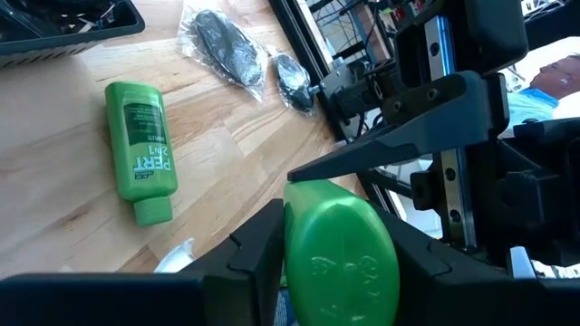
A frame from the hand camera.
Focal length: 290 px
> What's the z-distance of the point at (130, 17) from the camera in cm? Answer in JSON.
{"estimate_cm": 18.1}
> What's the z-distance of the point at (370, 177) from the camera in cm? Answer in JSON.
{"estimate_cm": 58.8}
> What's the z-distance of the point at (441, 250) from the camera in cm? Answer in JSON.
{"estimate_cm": 6.6}
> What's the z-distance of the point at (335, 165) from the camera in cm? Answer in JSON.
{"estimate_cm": 12.3}
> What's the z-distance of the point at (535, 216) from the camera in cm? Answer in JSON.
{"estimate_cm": 11.9}
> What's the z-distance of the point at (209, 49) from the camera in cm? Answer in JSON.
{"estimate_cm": 31.9}
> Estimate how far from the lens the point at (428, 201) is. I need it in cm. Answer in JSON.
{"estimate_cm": 15.5}
